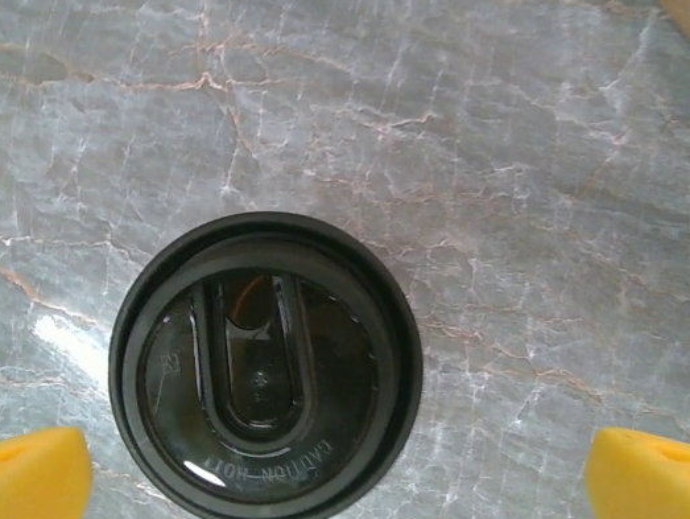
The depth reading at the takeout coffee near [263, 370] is 138 mm.
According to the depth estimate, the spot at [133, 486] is 237 mm from the camera.
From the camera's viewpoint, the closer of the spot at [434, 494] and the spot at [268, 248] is the spot at [268, 248].
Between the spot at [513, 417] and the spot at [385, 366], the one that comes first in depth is the spot at [385, 366].
